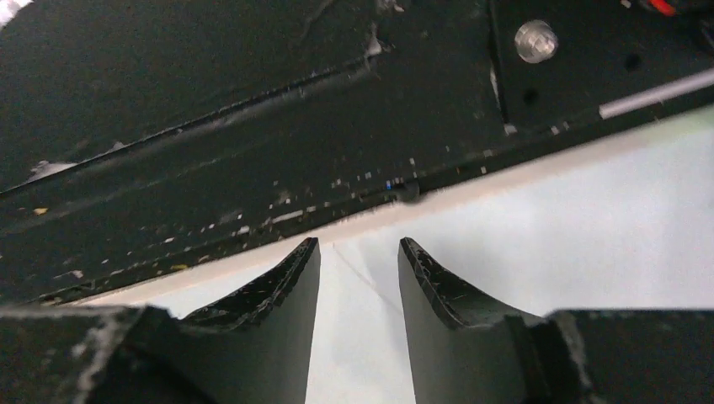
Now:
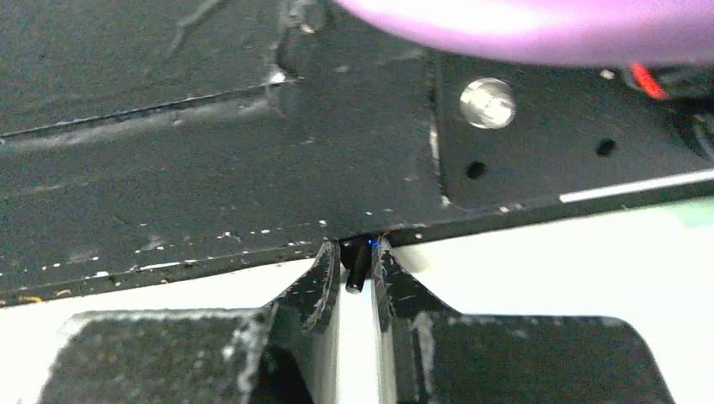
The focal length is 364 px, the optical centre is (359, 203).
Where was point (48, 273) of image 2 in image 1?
[205, 234]
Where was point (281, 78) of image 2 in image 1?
[379, 49]
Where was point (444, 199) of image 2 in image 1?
[507, 127]
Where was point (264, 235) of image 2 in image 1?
[367, 178]
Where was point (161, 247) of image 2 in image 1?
[288, 199]
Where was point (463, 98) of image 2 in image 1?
[516, 40]
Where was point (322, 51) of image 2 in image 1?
[409, 23]
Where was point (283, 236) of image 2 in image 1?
[382, 178]
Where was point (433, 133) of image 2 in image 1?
[493, 75]
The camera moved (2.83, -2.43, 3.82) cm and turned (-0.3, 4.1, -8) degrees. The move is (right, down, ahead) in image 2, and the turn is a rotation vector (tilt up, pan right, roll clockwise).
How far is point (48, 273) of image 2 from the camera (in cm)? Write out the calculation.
Same point in image 1: (205, 234)
Lens distortion: small
With the camera's turn undone = (205, 234) rotated by (0.3, -4.1, 8) degrees = (171, 209)
Shift in x = 171 − 48 = 123 px
Pixels from centre = 171 − 359 = -188 px
Depth = (focal length × move right − pixels from centre × move ahead) ÷ shift = (364 × 2.83 − (-188) × 3.82) ÷ 123 = (1030.12 − (-718.16)) ÷ 123 = 1748.28 ÷ 123 = 14.2 cm
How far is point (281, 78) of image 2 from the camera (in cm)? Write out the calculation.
Same point in image 1: (379, 49)
Lens distortion: small
With the camera's turn undone = (379, 49) rotated by (0.3, -4.1, 8) degrees = (374, 50)
Shift in x = 374 − 281 = 93 px
Pixels from centre = 374 − 359 = 15 px
Depth = (focal length × move right − pixels from centre × move ahead) ÷ shift = (364 × 2.83 − 15 × 3.82) ÷ 93 = (1030.12 − 57.3) ÷ 93 = 972.82 ÷ 93 = 10.5 cm
